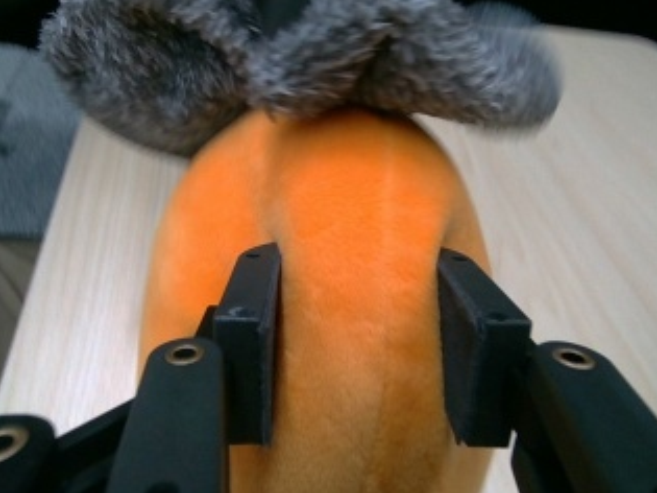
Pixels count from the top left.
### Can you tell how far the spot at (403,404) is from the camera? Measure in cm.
7.9 cm.

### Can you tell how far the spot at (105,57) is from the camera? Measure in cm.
13.1 cm.

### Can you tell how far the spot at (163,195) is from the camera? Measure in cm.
24.8 cm.

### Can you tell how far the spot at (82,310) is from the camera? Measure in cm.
19.4 cm.

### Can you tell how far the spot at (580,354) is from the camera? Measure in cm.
6.9 cm.

